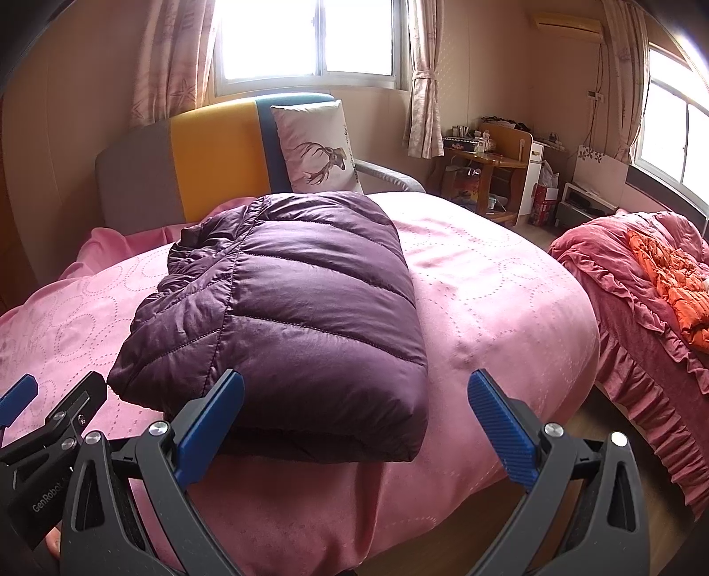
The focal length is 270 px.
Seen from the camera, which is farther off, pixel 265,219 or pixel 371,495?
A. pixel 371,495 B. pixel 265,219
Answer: B.
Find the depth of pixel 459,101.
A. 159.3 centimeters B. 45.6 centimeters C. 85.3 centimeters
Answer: A.
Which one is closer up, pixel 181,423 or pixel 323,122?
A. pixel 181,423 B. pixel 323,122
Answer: A.
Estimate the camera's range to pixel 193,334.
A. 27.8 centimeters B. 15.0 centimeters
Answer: B.
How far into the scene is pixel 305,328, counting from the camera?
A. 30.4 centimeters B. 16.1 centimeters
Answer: B.
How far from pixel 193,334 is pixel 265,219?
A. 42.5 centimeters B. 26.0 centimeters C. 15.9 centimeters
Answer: C.
